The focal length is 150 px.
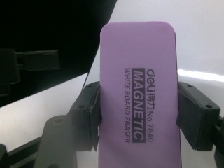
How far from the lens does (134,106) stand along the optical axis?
0.083 metres

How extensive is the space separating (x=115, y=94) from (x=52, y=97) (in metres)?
0.364

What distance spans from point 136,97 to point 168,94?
18mm

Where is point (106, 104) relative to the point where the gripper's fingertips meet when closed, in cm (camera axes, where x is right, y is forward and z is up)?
(-2.1, -2.6, -0.5)

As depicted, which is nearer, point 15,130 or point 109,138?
point 109,138

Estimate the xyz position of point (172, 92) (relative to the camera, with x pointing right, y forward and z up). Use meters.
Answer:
(0.033, 0.081, -0.005)

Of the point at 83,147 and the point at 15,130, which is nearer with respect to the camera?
the point at 83,147

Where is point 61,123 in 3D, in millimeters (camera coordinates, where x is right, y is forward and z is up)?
(-20, 63, -16)

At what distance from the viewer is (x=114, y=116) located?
8.4 cm

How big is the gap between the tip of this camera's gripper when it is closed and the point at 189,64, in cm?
11.2

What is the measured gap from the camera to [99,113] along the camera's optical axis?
0.083 metres

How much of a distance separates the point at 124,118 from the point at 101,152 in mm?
22

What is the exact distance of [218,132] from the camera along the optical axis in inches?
2.36

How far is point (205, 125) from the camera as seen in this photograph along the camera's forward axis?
63 millimetres

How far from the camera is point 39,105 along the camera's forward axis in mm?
386

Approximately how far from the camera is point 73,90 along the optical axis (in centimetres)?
42.8

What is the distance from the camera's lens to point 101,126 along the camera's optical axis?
0.279 ft

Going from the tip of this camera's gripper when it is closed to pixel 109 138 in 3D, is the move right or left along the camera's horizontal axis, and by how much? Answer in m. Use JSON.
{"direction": "left", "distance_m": 0.020}

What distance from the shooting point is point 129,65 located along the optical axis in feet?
0.278

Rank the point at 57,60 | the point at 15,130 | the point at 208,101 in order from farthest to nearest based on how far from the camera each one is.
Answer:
the point at 15,130 > the point at 57,60 > the point at 208,101

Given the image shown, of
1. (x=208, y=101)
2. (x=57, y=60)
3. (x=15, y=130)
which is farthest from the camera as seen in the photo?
(x=15, y=130)

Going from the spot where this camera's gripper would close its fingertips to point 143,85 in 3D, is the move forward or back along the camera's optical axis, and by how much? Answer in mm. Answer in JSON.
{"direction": "back", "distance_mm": 29}

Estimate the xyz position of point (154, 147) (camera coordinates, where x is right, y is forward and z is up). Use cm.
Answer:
(2.3, 8.1, -3.4)

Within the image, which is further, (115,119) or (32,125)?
(32,125)

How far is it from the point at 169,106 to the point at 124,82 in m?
0.028

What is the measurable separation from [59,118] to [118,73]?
0.124 feet
